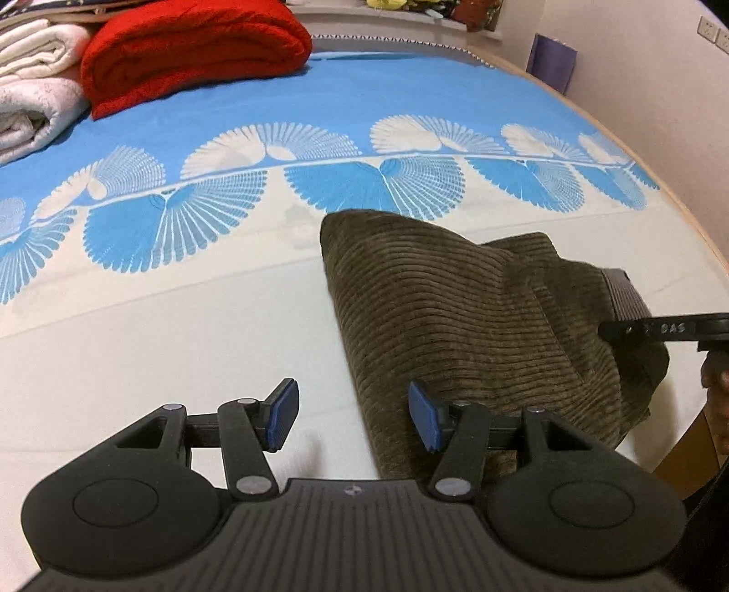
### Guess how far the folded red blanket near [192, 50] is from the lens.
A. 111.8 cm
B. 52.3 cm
B

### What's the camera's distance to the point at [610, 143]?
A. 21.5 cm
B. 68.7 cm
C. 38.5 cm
B

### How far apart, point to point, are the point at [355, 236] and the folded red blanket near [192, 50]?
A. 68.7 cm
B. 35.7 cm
A

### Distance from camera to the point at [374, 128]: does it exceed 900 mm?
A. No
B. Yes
A

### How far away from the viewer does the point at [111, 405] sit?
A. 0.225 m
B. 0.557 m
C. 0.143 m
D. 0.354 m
A

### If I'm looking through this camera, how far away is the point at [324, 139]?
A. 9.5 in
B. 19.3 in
B

